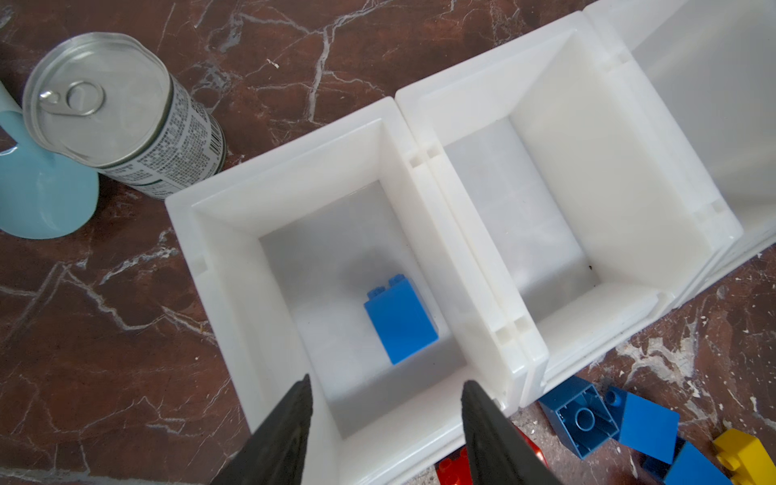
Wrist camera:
**Question:** Between the blue brick located at (394, 307) and the can located at (111, 113), which would min() with key set to pixel x return, the blue brick located at (394, 307) or the can located at (111, 113)?
**Answer:** the can

**Question:** To keep the blue brick located at (394, 307) from colliding with the can located at (111, 113), which sideways direction in the image should it not be moved, left or right?
**Answer:** left

